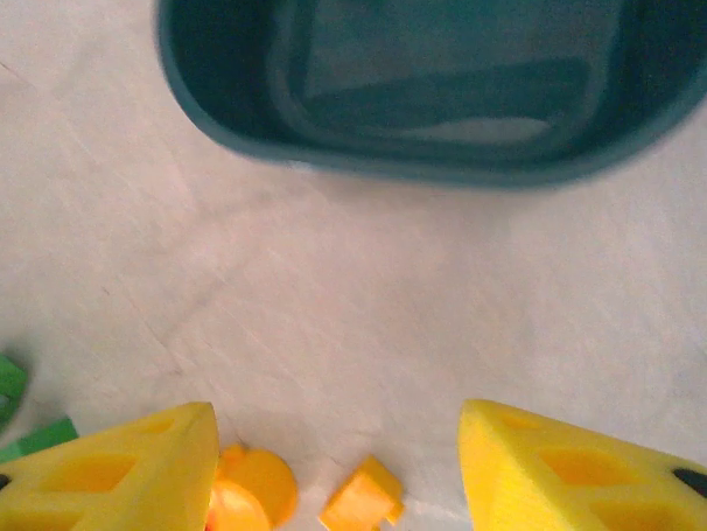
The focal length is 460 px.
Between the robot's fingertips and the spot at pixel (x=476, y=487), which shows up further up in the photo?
The robot's fingertips
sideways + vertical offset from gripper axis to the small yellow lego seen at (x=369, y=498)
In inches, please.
Right by 0.6 in / down by 4.0 in
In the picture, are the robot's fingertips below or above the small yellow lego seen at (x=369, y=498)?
Above
